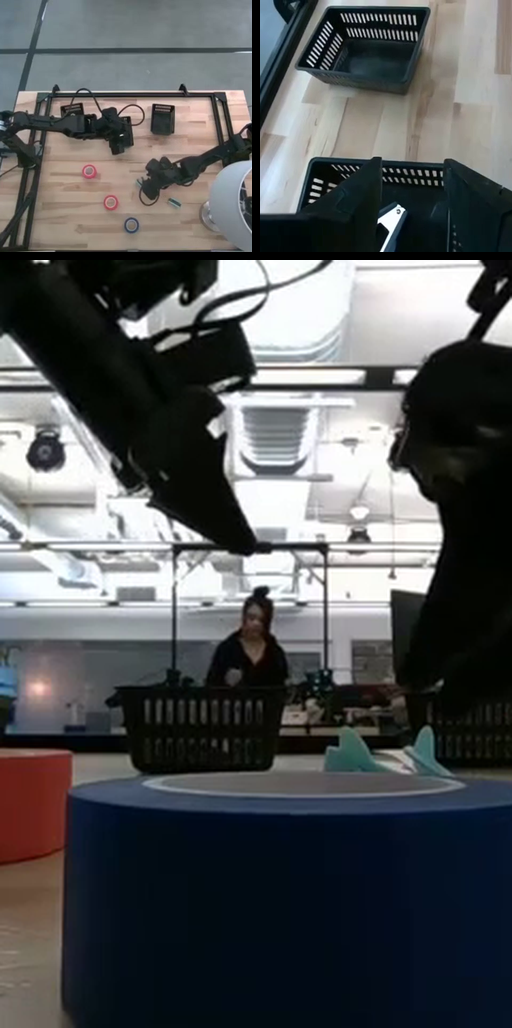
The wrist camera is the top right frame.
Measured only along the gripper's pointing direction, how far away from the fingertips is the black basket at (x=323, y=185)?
4.3 inches
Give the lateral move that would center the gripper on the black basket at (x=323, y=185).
left 3.3 inches
